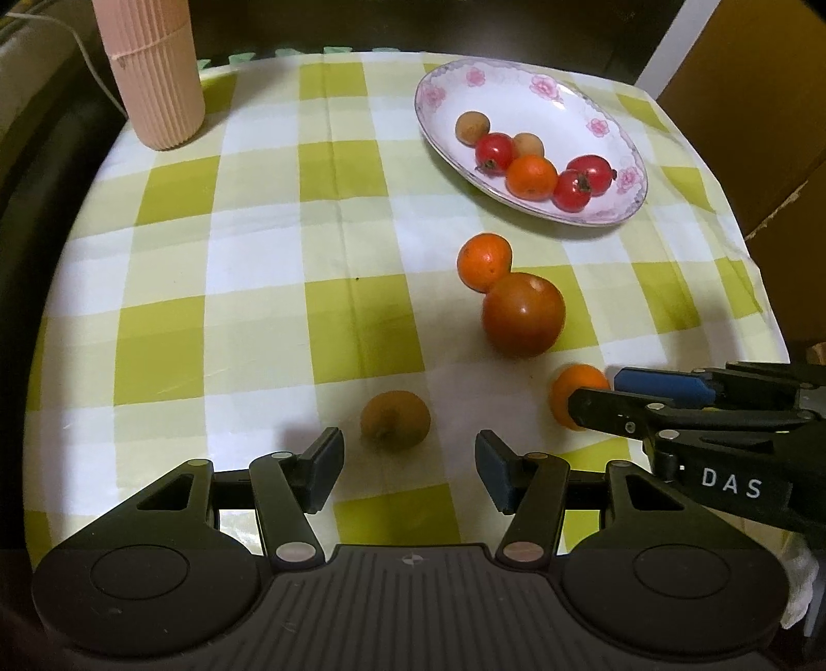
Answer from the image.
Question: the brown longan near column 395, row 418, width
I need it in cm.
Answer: ~3.3 cm

